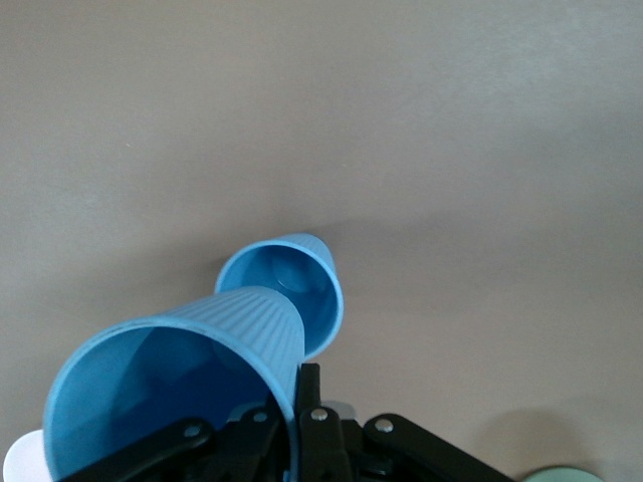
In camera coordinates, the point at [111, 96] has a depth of 334 mm.
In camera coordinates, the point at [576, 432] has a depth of 354 mm.
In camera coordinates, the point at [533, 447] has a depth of 363 mm.
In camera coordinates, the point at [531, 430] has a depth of 359 mm.
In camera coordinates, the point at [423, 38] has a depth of 297 mm.
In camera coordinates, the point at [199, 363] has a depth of 196 mm.
